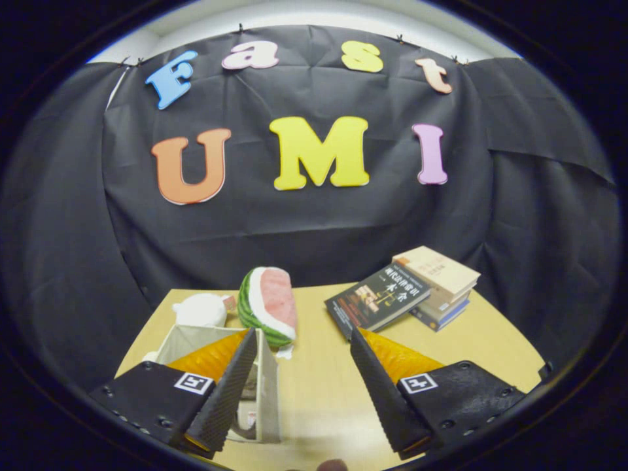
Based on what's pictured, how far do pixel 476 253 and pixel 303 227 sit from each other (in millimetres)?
924

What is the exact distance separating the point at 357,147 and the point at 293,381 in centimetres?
83.8

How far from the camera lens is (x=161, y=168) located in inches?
24.54

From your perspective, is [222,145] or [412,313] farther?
[222,145]

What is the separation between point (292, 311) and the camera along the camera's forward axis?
488 mm

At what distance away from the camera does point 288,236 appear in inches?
30.62

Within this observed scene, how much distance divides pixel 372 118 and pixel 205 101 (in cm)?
65.8

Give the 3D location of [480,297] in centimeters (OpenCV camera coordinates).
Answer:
(60.6, 25.3, 54.9)

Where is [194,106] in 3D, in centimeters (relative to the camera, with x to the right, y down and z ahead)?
(-46.4, -58.5, 56.5)

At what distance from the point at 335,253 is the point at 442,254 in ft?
1.785

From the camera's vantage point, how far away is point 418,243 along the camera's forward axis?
85.9cm

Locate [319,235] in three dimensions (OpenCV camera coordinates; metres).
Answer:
(0.021, 0.001, 0.791)

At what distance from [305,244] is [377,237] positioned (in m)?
0.290

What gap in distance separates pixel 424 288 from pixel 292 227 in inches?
19.89

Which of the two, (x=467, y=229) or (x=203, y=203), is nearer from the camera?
(x=203, y=203)

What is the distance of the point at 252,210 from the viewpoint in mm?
732

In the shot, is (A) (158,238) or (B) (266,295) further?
(A) (158,238)

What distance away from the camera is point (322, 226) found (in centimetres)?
78.1

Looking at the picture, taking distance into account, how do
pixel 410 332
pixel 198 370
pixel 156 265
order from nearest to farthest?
pixel 198 370, pixel 410 332, pixel 156 265

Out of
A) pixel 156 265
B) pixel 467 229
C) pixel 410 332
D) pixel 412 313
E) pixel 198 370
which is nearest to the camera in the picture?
pixel 198 370

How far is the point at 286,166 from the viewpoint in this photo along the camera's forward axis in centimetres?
70.0

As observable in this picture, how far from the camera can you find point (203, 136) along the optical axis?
0.620 meters

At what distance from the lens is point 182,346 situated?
0.991 ft
